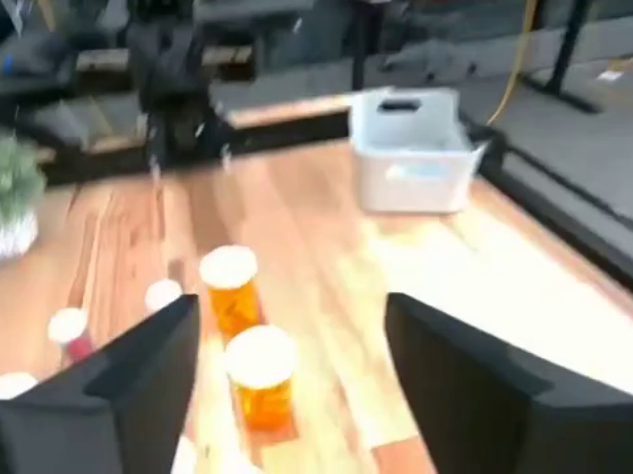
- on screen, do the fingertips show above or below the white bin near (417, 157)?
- below
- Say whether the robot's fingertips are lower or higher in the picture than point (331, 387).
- higher
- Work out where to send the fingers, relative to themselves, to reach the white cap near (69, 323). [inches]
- left: 6.3 inches, then down: 4.8 inches, then forward: 7.5 inches
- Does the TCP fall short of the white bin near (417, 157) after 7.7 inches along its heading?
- yes
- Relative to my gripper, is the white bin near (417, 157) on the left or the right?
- right
